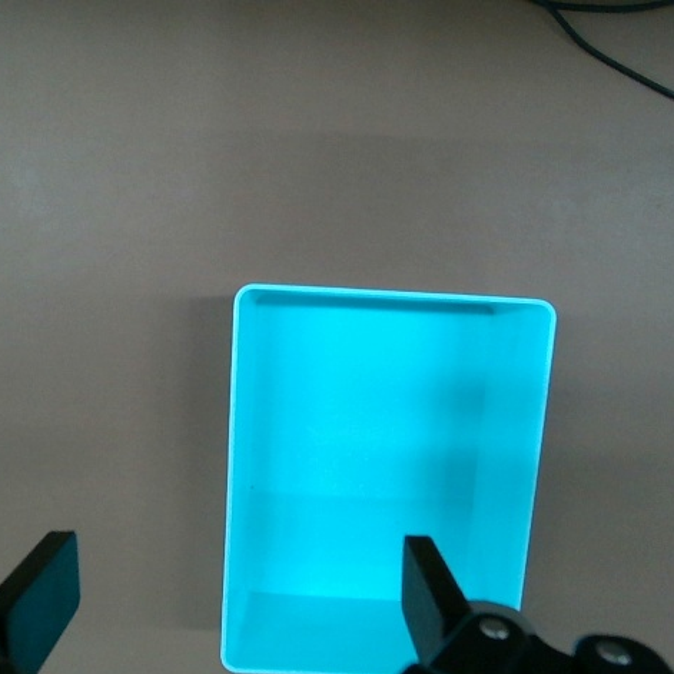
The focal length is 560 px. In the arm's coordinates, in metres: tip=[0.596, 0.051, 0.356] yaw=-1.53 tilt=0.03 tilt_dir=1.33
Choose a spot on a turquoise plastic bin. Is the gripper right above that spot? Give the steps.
Turquoise plastic bin: pixel (388, 408)
Spot straight below the gripper: (277, 368)
Error right in the image ≈ 0.103 m
Error up in the image ≈ -0.039 m
Image right, in the arm's axes = (cos(yaw), sin(yaw)) = (cos(-1.53), sin(-1.53)) = (0.041, -0.999)
Image up, in the arm's axes = (-sin(yaw), cos(yaw)) = (0.999, 0.041)
Move = error right × image right + error up × image up = 0.103 × (0.041, -0.999) + (-0.039) × (0.999, 0.041) = (-0.035, -0.104) m
New position = tip + move = (0.596, 0.051) + (-0.035, -0.104) = (0.561, -0.053) m
Distance to move = √((-0.035)² + (-0.104)²) = 0.110 m
Lined up (within 0.02 m)? 0.110 ≥ 0.02, so no
